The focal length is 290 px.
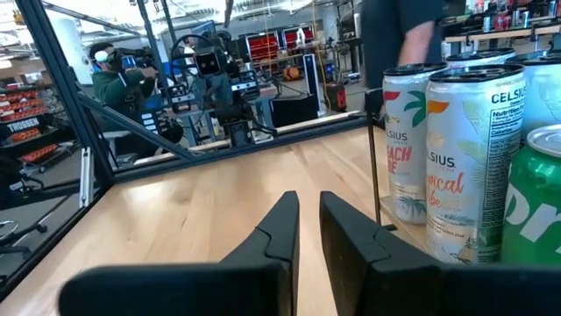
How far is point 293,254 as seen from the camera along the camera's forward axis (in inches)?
2.80

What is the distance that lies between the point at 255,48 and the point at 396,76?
3.971 metres

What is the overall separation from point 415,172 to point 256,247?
246mm

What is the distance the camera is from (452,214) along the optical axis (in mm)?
211

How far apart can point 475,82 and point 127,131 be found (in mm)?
810

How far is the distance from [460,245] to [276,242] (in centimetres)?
20.8

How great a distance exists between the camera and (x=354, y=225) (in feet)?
0.255

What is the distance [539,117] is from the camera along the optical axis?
0.189 m

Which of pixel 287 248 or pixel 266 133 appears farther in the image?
pixel 266 133

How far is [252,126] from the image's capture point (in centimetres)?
76.5

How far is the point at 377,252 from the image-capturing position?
0.208 feet

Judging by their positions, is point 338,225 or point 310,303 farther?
point 310,303

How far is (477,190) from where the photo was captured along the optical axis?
0.196m

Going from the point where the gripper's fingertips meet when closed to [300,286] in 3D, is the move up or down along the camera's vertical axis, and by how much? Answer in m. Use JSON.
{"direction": "down", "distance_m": 0.119}

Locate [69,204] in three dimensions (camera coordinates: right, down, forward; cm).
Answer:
(-50.0, 10.8, 67.2)

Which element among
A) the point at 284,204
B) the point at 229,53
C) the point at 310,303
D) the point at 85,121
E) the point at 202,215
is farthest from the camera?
the point at 85,121

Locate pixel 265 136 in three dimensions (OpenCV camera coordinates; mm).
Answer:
(-43, -63, 794)

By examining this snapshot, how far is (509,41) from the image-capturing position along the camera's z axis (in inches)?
114.70

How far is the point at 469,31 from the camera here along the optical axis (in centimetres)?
349.6

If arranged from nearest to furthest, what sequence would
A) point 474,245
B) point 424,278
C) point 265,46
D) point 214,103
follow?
point 424,278 → point 474,245 → point 214,103 → point 265,46

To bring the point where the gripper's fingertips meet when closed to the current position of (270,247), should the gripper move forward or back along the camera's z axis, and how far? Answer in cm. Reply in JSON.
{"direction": "back", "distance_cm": 4.3}

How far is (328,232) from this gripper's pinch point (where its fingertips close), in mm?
19

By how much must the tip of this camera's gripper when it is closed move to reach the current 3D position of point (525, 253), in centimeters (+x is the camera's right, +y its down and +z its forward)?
(12.7, 3.4, 5.0)

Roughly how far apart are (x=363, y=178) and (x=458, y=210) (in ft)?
1.006

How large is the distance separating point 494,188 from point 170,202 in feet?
1.742

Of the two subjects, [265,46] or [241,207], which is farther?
[265,46]

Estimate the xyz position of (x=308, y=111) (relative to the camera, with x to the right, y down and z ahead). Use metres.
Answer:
(0.282, -0.491, 2.987)
